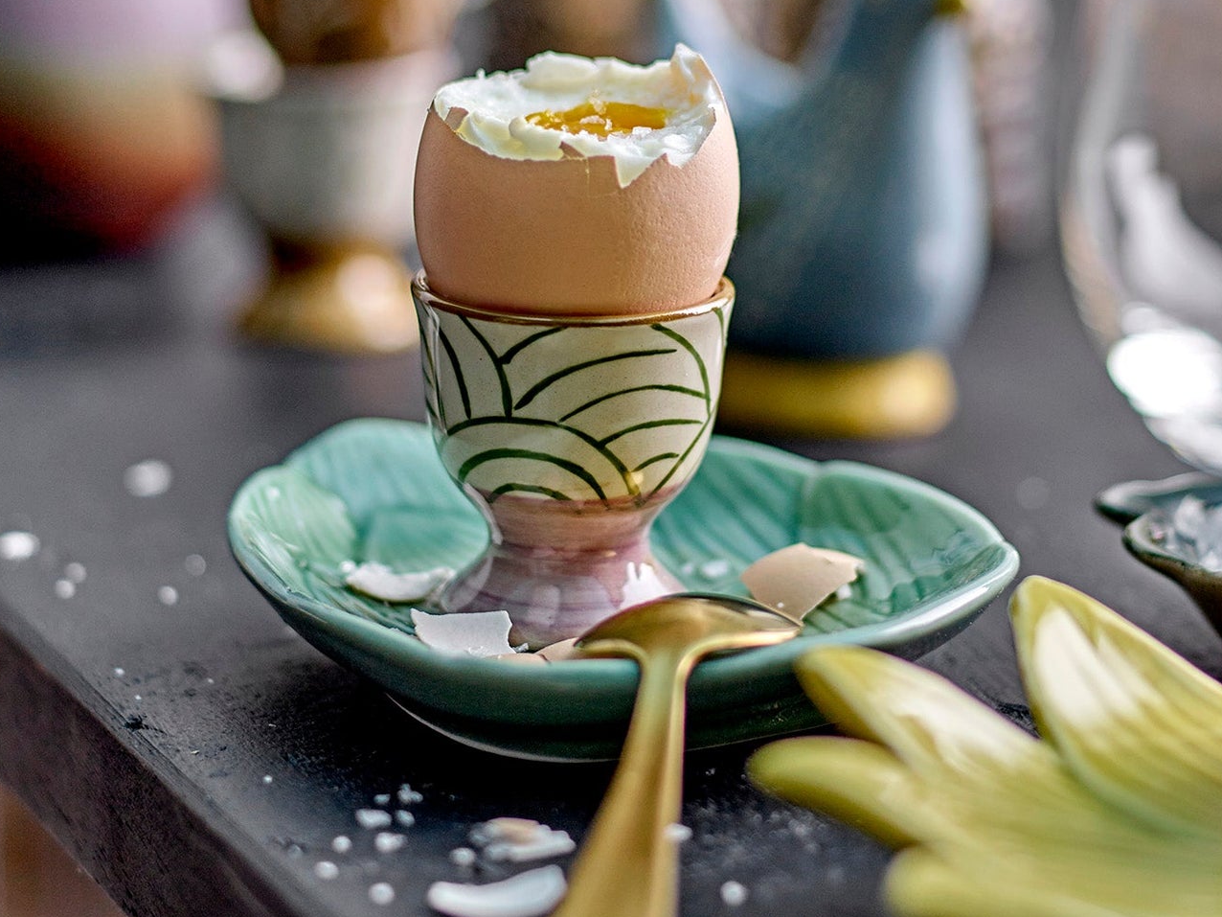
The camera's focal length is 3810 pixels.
Q: How much depth separates the gold spoon at x=627, y=852 from the green leaf-shaped plate at x=689, y=542? (Unit: metres) No need to be exact. Answer in a sentence.
A: From the viewpoint, the green leaf-shaped plate at x=689, y=542 is farther than the gold spoon at x=627, y=852 by approximately 0.10 m.
Q: The blue ceramic bird figurine at x=848, y=197 is less than 0.5 m from camera, true? Reply YES or NO.
A: NO
Q: Which one is deeper in the image, the spot at x=145, y=139 or the spot at x=1174, y=796? Answer in a sentence.
A: Of the spot at x=1174, y=796 and the spot at x=145, y=139, the one with the larger depth is the spot at x=145, y=139.
Q: The spot at x=1218, y=418 or the spot at x=760, y=873: which one is farther away from the camera? Answer in a sentence.
A: When the spot at x=1218, y=418 and the spot at x=760, y=873 are compared by camera distance, the farther is the spot at x=1218, y=418.
Q: Measure how far the blue ceramic bird figurine at x=848, y=197 and the spot at x=760, y=873 are from each other. (Unit: metres) No need to be exact. Answer in a sentence.
A: distance from the blue ceramic bird figurine at x=848, y=197 to the spot at x=760, y=873 is roughly 0.18 m
Q: How far apart, point to point, are the spot at x=145, y=139 and the green leaf-shaped plate at x=689, y=542? (Unit: metres) No need to be exact. Answer in a sentence.
A: The direct distance between the spot at x=145, y=139 and the green leaf-shaped plate at x=689, y=542 works out to 0.22 m.
